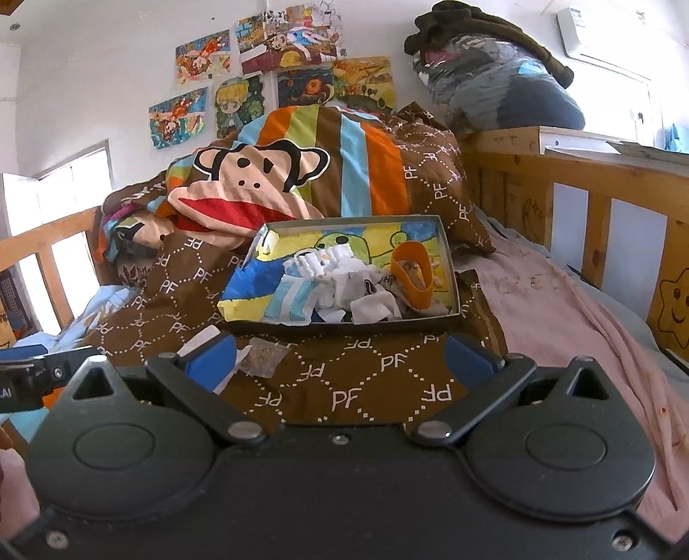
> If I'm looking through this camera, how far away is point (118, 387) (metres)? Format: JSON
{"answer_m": 0.06}
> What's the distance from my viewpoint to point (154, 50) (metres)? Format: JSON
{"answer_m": 1.30}
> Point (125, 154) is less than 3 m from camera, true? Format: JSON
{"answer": true}
